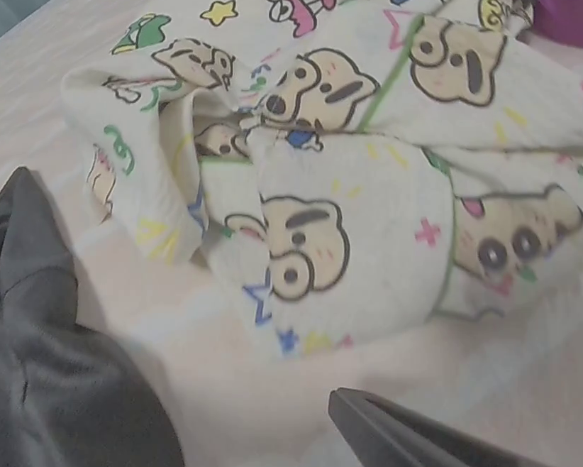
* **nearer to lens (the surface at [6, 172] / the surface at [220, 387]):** surface at [220, 387]
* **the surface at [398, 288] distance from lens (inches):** 4.6
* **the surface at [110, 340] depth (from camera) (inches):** 5.9
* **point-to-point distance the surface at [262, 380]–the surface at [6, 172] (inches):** 12.1
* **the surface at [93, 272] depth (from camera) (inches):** 7.1
